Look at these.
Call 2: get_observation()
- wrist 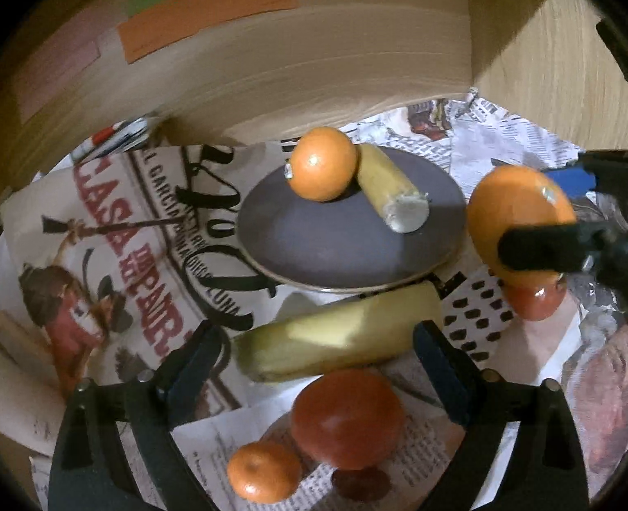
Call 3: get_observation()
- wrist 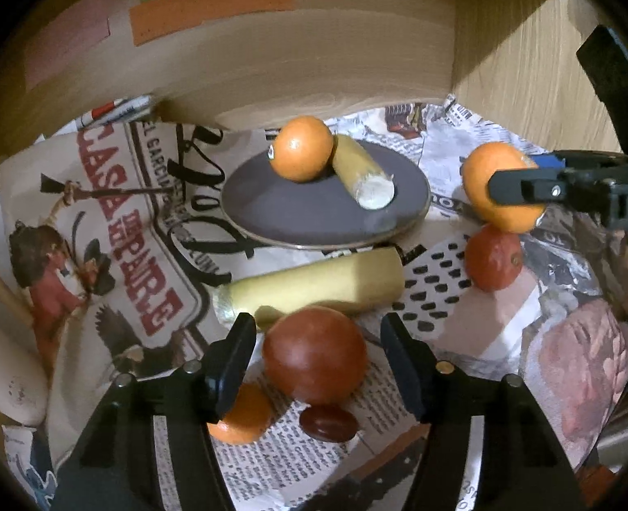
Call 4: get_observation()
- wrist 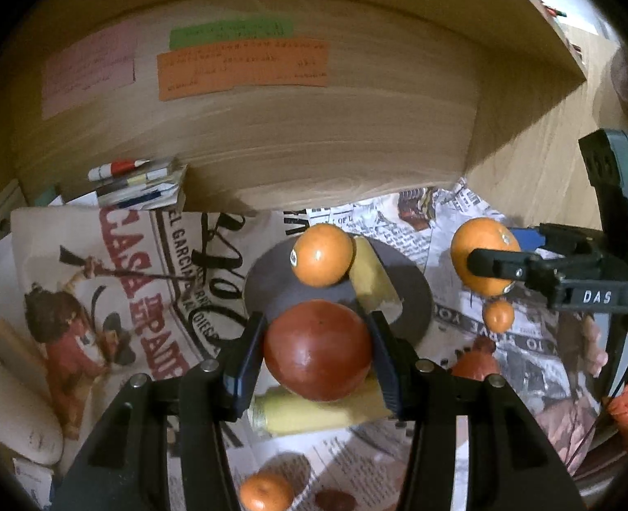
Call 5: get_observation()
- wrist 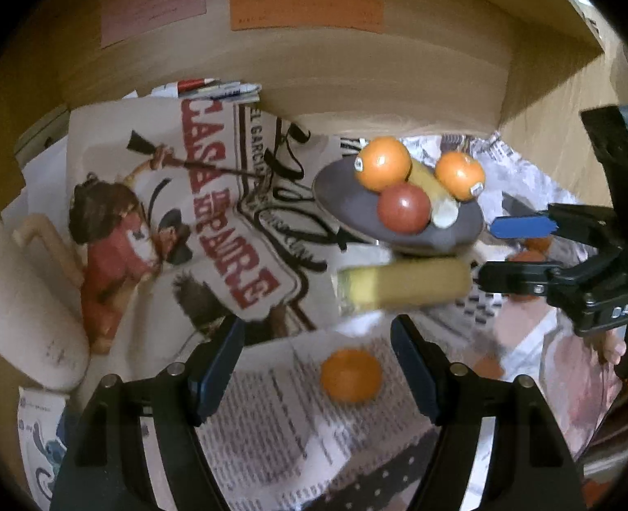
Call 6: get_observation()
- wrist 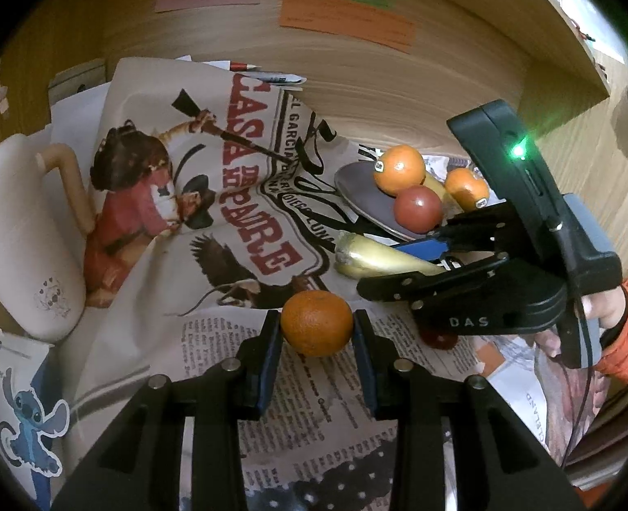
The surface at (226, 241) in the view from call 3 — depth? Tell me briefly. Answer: It's roughly 204 mm from the lens.
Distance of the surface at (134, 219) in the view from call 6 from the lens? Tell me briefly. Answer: 186 mm or so.
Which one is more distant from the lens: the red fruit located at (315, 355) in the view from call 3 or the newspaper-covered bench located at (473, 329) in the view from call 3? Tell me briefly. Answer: The farther one is the newspaper-covered bench.
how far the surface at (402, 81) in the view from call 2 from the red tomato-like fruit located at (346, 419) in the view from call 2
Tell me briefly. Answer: Around 411 mm, point to point.
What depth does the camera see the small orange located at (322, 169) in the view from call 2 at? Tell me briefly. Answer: Somewhere near 188 mm.
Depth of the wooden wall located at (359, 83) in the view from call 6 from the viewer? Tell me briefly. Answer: The depth is 312 mm.
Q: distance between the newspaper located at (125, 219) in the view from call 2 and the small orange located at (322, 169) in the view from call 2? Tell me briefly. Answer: The distance is about 173 mm.
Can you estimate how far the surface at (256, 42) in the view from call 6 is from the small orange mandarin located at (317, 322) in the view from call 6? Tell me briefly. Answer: About 349 mm, straight-line.
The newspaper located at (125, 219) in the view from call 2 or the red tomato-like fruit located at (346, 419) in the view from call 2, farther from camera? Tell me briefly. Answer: The farther one is the newspaper.
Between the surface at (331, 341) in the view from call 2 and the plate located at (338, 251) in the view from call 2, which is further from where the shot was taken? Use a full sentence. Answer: That would be the plate located at (338, 251) in the view from call 2.
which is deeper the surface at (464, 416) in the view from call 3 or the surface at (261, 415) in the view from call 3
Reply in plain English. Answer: Looks like the surface at (261, 415) in the view from call 3.
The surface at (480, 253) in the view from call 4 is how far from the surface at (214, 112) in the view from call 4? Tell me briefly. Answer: Just about 299 mm.
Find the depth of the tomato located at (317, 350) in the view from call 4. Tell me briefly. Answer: That's 96 mm.
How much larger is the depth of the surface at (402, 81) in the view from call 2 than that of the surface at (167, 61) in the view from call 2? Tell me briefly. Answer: Around 116 mm, I think.
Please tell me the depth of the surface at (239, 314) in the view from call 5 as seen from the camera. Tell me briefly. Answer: Its depth is about 178 mm.
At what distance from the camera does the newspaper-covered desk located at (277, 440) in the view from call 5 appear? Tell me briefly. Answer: It's roughly 111 mm from the lens.
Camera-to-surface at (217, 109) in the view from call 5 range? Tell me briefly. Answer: I'd estimate 182 mm.
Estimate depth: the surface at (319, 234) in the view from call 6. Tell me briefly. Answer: Looks like 236 mm.
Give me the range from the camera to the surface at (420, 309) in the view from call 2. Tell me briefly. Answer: 117 mm, roughly.
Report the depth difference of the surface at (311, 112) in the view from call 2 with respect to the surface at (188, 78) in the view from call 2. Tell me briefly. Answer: Close to 88 mm.
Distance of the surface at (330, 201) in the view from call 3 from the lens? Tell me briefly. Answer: It's 224 mm away.
